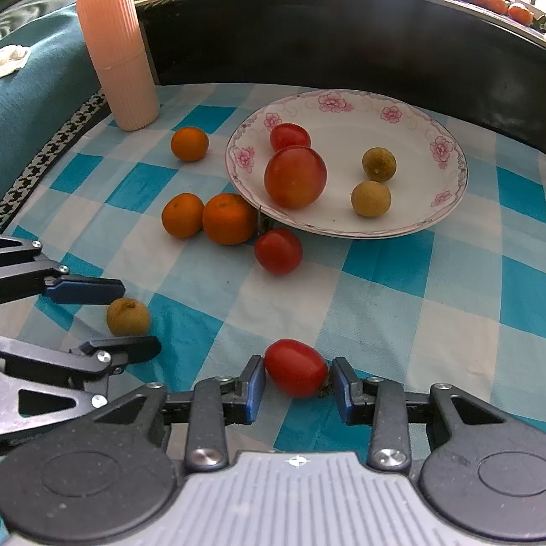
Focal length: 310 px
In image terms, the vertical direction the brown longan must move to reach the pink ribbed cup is up.
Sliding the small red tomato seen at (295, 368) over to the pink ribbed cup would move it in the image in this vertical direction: up.
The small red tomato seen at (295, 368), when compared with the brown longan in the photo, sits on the right.
